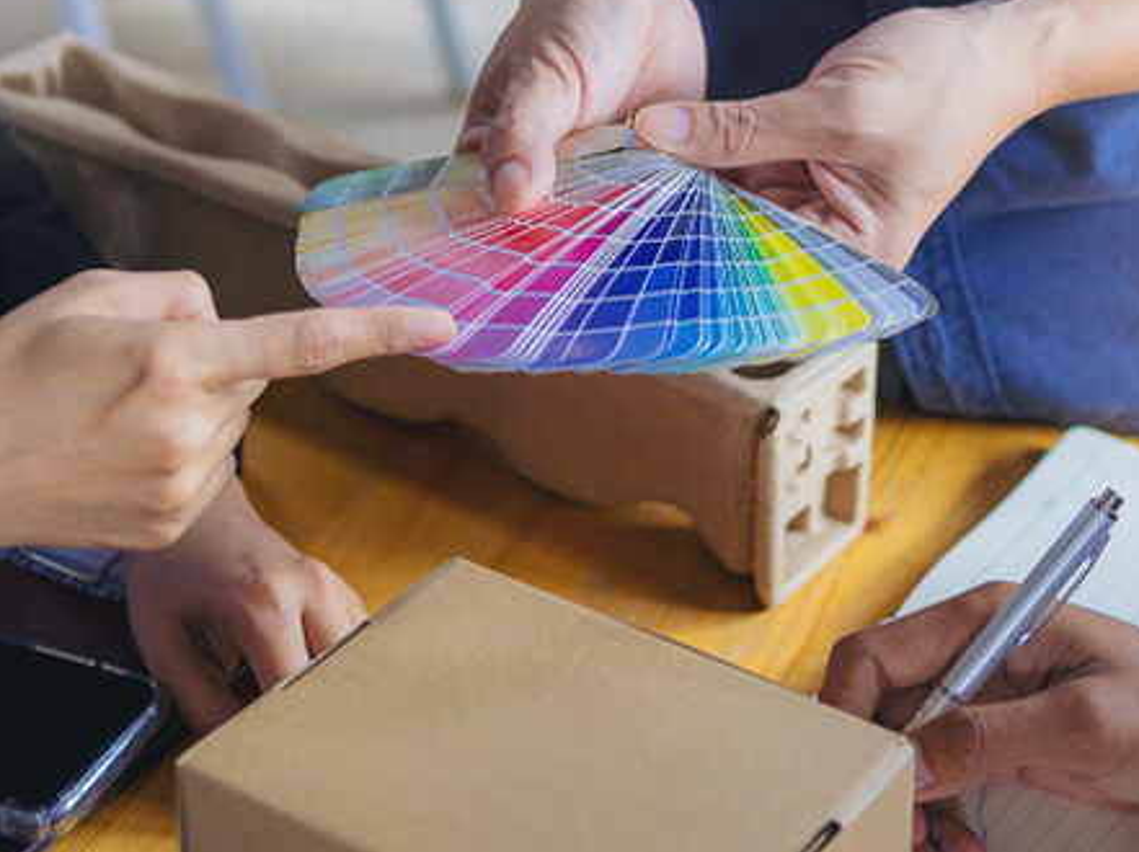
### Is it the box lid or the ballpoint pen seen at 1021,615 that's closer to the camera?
box lid

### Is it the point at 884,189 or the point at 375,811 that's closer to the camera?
point at 375,811

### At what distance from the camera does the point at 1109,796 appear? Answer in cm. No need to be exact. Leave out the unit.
76

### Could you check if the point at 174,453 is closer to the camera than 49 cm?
Nope.

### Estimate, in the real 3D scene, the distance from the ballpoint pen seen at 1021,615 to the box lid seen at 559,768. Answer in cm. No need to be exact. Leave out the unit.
17

